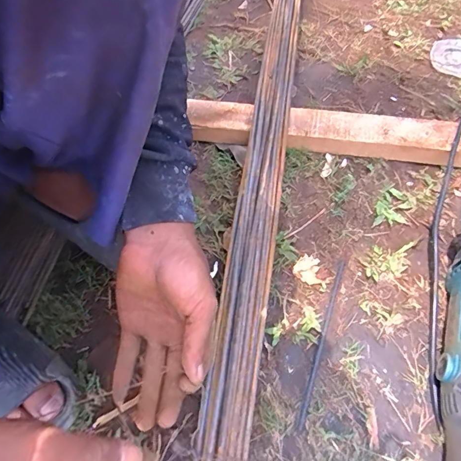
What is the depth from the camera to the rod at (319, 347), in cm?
42.9
